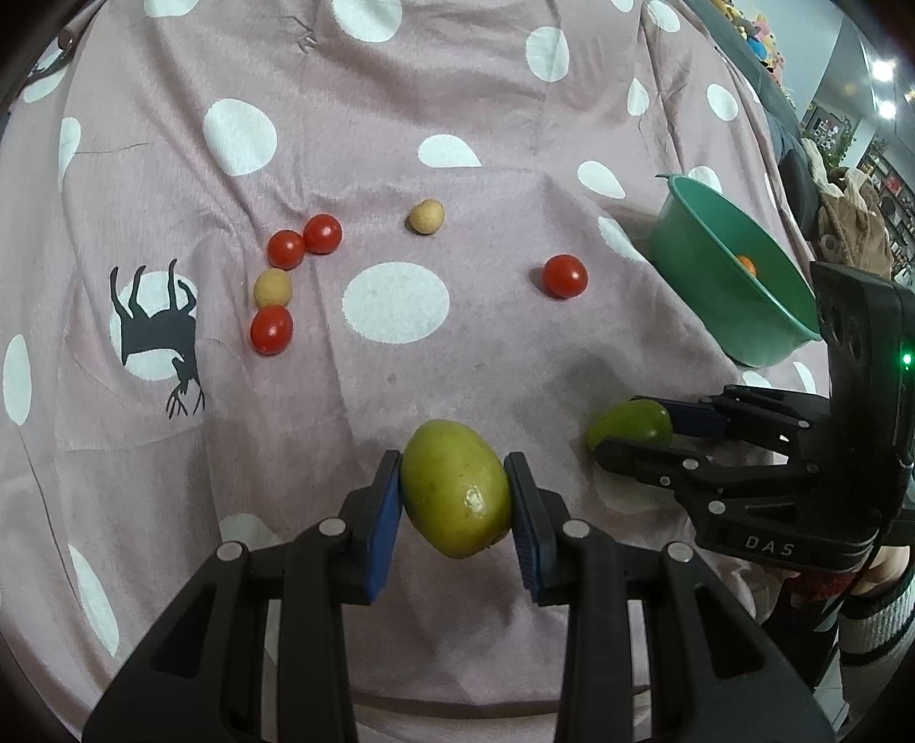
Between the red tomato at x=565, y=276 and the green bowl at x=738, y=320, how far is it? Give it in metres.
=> approx 0.140 m
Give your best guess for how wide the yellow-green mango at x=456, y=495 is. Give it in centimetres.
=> Probably around 3.2 cm.
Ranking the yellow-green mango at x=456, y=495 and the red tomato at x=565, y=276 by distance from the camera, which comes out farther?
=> The red tomato.
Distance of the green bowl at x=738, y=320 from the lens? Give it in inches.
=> The depth is 7.7 in.
